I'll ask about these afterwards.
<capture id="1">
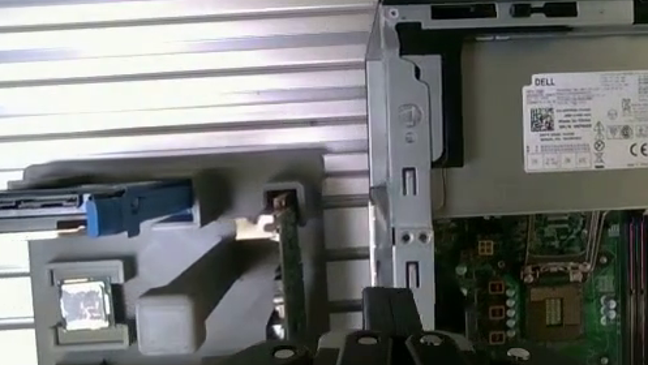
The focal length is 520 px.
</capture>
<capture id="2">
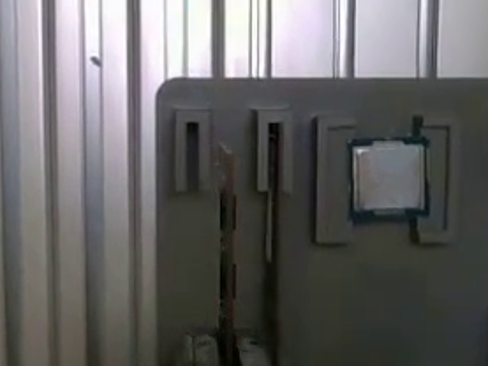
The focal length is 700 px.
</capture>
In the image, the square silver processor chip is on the right.
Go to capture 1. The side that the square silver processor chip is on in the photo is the left.
